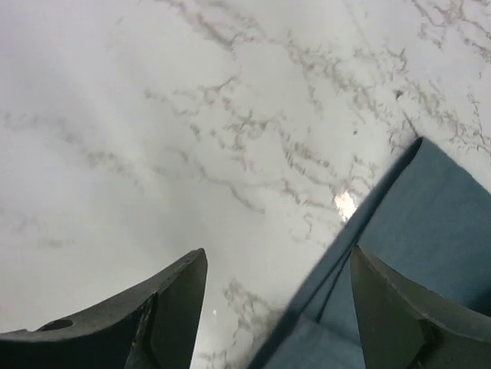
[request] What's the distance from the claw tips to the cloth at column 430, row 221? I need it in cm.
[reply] 13.4
